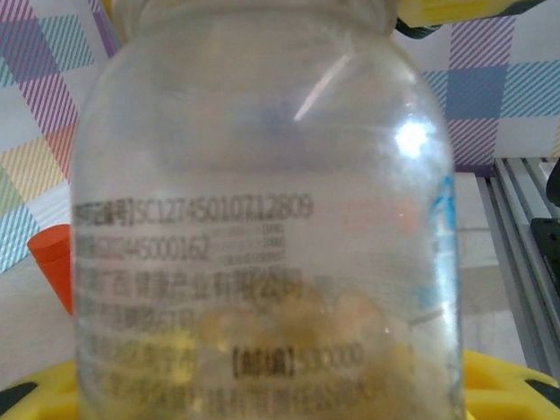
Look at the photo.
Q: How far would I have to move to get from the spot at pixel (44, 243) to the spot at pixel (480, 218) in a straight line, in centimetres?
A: about 56.1 cm
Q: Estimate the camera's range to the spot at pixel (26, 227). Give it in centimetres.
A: about 58.9 cm
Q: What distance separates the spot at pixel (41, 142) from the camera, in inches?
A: about 24.0 in
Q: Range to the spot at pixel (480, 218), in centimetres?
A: about 49.6 cm
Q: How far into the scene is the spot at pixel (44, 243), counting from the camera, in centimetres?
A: about 39.4 cm
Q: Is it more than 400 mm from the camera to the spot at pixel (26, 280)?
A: yes
